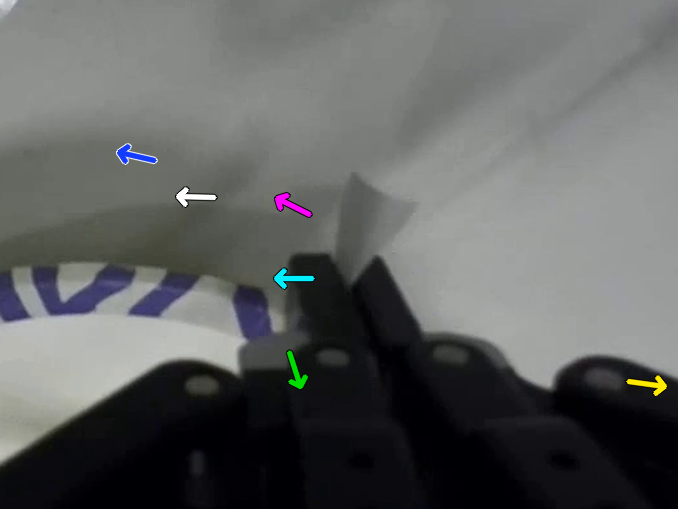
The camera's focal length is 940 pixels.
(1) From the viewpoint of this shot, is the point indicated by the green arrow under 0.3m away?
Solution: yes
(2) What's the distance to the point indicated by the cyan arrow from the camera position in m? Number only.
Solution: 0.223
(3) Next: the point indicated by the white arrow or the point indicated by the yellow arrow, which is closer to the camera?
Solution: point indicated by the yellow arrow
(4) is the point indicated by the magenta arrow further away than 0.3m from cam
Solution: no
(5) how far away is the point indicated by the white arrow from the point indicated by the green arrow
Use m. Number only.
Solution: 0.090
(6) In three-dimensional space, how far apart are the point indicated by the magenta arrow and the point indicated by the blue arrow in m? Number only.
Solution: 0.036
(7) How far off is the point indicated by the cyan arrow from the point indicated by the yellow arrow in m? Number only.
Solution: 0.109
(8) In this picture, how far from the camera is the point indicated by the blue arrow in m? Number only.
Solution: 0.193
